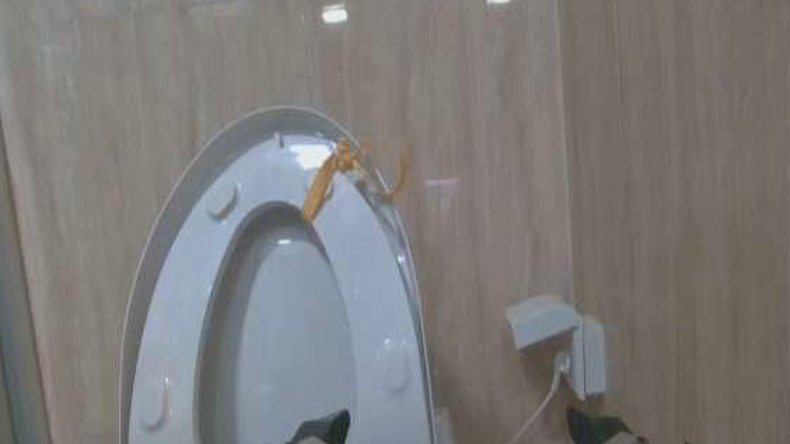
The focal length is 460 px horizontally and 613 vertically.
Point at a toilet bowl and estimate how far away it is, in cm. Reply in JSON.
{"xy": [268, 322], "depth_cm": 60.6}
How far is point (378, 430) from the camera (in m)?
0.53
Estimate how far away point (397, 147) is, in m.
0.86
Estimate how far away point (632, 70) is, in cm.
59.2
